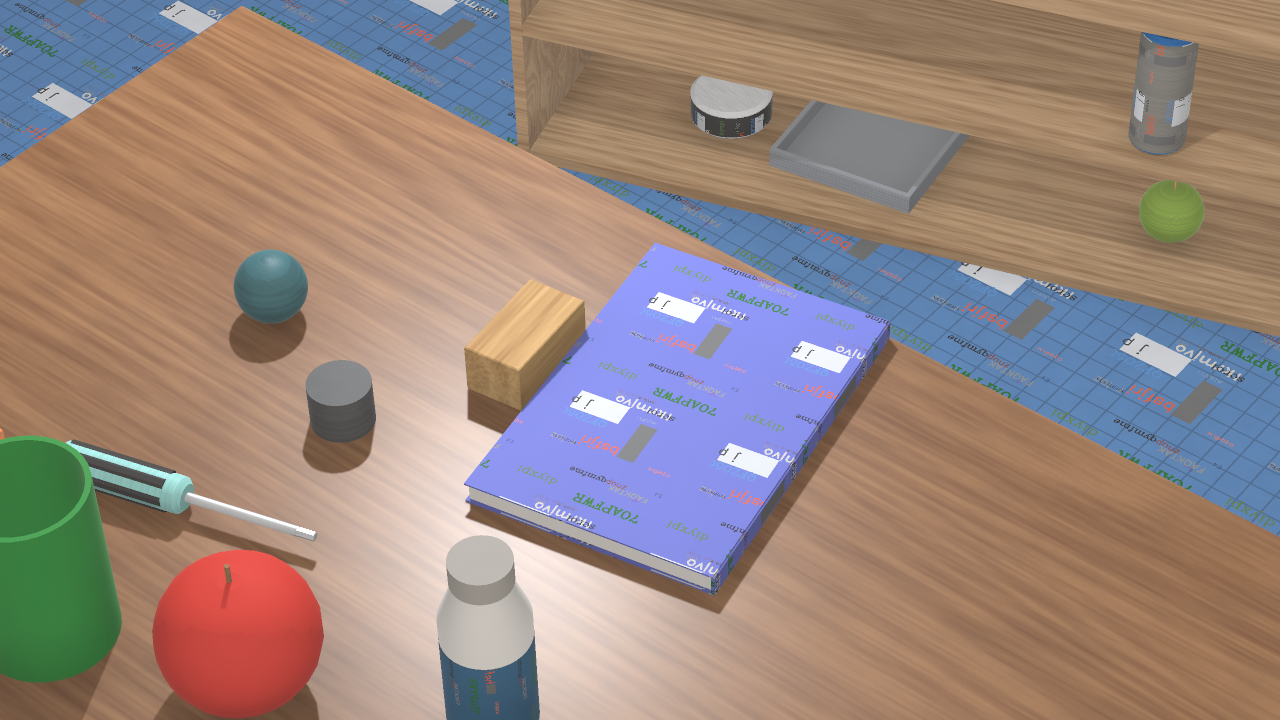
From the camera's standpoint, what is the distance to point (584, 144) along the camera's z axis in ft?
9.75

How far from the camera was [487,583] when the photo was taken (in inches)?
49.47

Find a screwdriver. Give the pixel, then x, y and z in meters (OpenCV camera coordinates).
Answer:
(162,488), at (-0.239, 0.064, 1.444)

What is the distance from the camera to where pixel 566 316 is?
4.968 ft

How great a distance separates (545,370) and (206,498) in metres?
0.19

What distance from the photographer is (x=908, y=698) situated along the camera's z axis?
1.36 m

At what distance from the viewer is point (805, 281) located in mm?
2829

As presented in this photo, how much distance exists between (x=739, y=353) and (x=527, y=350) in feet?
0.37

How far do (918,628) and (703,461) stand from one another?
0.14 meters

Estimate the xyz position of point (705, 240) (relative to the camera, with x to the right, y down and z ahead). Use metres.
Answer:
(0.065, -0.119, 2.877)

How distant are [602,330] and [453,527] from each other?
5.91 inches

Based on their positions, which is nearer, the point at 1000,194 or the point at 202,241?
the point at 202,241

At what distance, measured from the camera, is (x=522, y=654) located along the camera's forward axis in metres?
1.29

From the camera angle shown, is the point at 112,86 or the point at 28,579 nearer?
the point at 28,579

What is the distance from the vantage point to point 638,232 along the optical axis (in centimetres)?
160.8

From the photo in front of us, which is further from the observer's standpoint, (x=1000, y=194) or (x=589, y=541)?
(x=1000, y=194)

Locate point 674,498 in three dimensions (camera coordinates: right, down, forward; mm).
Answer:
(17, 69, 1440)

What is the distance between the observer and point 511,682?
129.5cm

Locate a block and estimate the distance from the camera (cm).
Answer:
[524,344], 149.9 cm
